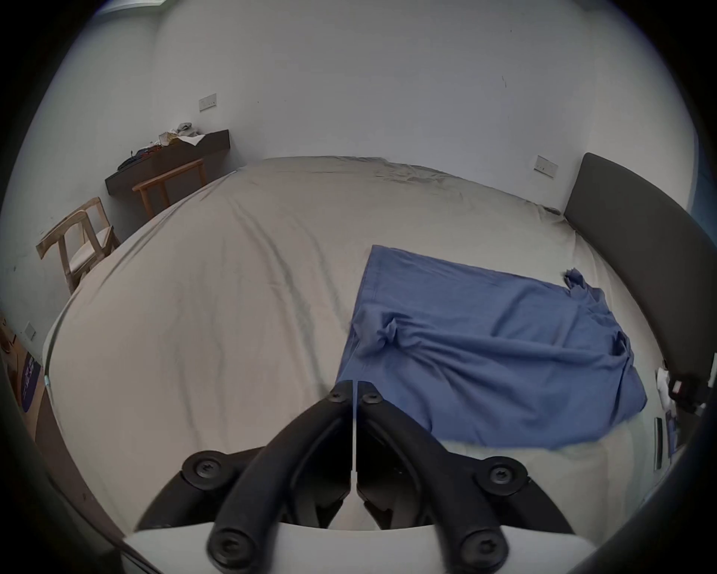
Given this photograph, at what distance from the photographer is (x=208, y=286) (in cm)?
29.2

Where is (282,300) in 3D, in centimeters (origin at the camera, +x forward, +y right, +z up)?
(28.3, -10.7, -1.8)

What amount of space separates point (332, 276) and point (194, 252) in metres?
0.314

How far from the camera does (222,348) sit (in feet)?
0.720

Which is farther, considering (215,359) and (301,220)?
(301,220)

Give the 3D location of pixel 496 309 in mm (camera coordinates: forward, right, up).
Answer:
(292, 218, -34)

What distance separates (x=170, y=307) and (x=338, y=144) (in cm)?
115.6

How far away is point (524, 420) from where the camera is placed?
0.158 metres

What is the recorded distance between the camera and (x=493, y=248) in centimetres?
44.5

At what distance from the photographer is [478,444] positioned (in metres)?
0.150

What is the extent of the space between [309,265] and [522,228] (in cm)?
72.4

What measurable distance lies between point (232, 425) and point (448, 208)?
712 mm

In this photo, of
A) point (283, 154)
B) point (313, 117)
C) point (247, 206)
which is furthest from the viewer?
point (283, 154)

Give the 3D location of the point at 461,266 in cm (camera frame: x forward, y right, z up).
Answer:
(37.2, 19.4, 4.0)

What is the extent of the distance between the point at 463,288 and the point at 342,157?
3.462 feet

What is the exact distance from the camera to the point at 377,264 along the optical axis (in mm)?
352

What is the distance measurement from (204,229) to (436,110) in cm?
116.4

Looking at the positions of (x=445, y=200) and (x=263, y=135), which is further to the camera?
(x=263, y=135)

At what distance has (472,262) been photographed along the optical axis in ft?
1.280

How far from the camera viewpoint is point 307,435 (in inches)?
2.37

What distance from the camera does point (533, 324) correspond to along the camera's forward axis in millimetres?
271

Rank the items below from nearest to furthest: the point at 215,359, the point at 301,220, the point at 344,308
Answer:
the point at 215,359 → the point at 344,308 → the point at 301,220
